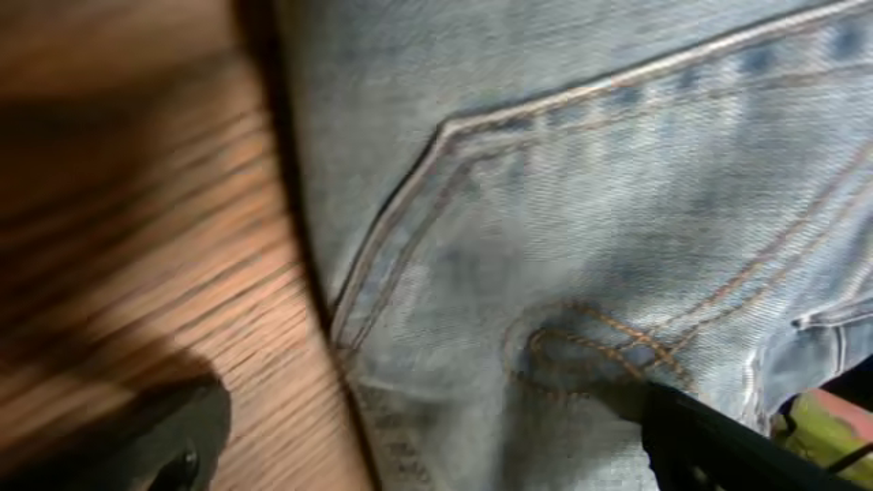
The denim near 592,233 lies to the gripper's right.
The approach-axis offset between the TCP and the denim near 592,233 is 2.8 centimetres.
